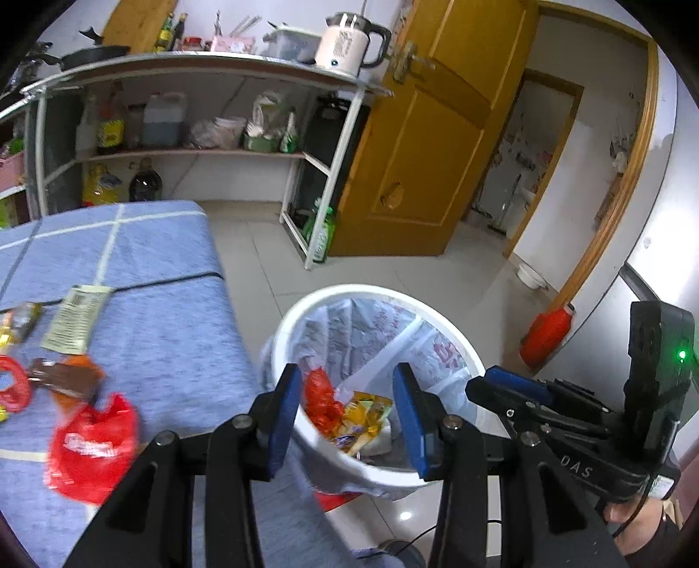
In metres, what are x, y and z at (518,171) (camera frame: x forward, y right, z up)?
(2.688, 2.262, 1.675)

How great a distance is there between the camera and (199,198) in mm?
1036

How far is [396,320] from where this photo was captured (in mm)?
352

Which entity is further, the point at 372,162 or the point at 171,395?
the point at 372,162

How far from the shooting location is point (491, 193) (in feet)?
8.883

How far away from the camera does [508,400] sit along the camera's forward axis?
0.132m

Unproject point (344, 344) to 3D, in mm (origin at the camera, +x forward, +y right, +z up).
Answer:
(367, -3, -61)

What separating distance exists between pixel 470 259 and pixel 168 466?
78.35 inches

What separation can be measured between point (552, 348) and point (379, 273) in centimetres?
85.3

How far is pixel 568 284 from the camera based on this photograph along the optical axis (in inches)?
35.70

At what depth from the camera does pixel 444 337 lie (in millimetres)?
335

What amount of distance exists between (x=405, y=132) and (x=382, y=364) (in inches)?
36.81

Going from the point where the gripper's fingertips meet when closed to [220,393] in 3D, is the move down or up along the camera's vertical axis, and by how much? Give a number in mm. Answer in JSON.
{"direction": "down", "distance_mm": 29}

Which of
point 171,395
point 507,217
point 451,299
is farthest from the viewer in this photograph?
point 507,217

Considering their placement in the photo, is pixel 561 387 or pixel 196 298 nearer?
pixel 561 387

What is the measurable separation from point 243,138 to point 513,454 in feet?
3.740

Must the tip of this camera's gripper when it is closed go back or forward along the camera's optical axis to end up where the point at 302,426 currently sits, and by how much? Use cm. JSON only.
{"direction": "forward", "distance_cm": 5.3}

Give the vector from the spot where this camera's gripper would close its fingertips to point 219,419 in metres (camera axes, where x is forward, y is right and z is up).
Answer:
(0.016, -0.081, -0.042)

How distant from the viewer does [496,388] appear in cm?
14.4

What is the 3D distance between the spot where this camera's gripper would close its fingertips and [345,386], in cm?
26.4

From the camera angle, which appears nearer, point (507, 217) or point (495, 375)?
point (495, 375)

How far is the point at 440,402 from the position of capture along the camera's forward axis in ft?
0.295

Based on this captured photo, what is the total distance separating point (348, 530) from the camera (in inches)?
15.77

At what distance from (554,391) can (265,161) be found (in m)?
1.269

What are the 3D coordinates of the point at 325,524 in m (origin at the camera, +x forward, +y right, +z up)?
(0.116, -0.012, -0.130)

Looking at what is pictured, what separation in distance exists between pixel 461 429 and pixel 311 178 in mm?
1124

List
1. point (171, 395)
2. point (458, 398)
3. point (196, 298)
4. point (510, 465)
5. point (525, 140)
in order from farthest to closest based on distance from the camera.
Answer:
point (525, 140) > point (458, 398) > point (196, 298) > point (171, 395) > point (510, 465)
